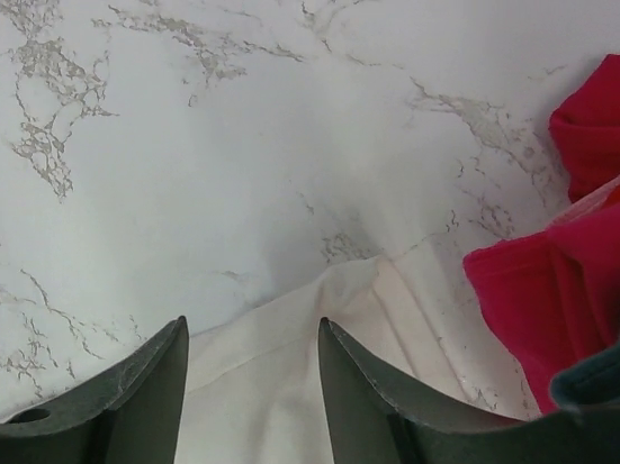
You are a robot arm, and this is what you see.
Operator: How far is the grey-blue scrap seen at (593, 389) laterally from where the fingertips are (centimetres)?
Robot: right by 9.2
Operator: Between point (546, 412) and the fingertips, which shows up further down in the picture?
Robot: point (546, 412)
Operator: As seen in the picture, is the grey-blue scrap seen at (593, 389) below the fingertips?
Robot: yes
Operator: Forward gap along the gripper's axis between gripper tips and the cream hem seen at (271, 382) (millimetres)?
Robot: 15
